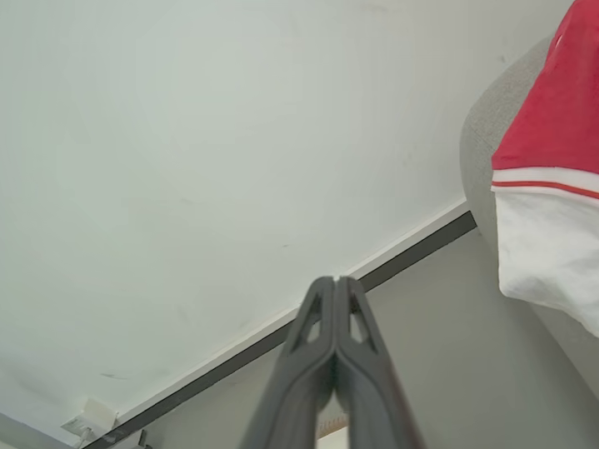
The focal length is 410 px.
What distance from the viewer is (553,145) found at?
0.751 ft

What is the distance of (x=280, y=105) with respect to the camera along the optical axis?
26.23 inches

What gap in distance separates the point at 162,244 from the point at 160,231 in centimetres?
2.7

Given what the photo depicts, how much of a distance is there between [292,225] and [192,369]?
460mm

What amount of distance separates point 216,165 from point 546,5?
566 millimetres

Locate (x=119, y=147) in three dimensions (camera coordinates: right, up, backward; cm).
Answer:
(-29.2, 12.3, -70.4)

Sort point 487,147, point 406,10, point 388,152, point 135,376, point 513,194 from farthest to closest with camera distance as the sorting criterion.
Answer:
point 135,376
point 388,152
point 406,10
point 487,147
point 513,194

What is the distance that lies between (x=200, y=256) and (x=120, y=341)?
1.008ft

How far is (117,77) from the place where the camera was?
651 millimetres

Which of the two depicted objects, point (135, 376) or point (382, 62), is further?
point (135, 376)

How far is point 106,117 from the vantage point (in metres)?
0.680

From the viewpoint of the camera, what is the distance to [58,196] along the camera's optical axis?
0.747 m

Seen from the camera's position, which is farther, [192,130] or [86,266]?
[86,266]

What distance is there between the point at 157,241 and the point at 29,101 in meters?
0.291

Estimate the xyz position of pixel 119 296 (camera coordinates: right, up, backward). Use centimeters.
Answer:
(-36.8, -15.0, -85.7)

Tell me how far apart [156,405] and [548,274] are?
102.9cm

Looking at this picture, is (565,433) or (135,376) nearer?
(565,433)

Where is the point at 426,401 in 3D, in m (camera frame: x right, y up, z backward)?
(0.190, -0.267, -0.574)

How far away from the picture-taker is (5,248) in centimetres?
80.1

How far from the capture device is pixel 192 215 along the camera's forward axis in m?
0.762

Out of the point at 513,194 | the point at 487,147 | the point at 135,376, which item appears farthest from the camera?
the point at 135,376

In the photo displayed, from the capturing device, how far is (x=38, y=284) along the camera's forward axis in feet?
2.763

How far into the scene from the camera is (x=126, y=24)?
2.019 feet
